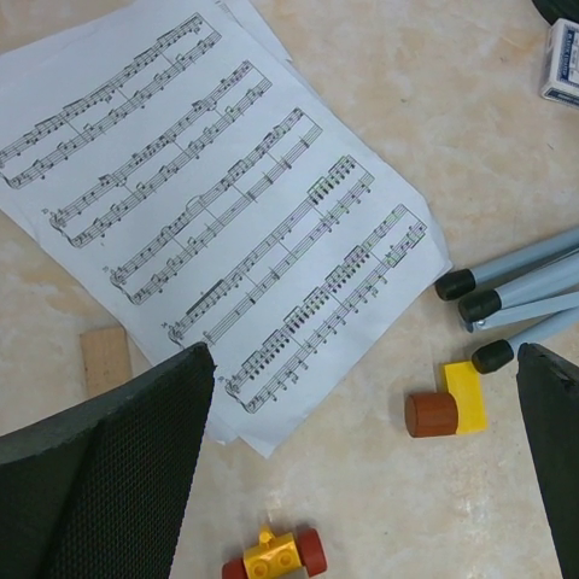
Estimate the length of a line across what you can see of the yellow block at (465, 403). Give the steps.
True size ~ 4.9 cm
Edge pixels: (458, 363), (471, 432)
Apparent size = sqrt((471 - 458)**2 + (432 - 363)**2) = 70 px
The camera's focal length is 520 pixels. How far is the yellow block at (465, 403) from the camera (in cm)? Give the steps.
Distance from the camera = focal length * true size / apparent size = 520 * 4.9 / 70 = 36.4 cm
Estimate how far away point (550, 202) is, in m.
0.425
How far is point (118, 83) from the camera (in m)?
0.366
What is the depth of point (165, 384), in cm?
11.3
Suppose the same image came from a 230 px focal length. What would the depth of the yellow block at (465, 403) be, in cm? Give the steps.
Distance from the camera = focal length * true size / apparent size = 230 * 4.9 / 70 = 16.1 cm
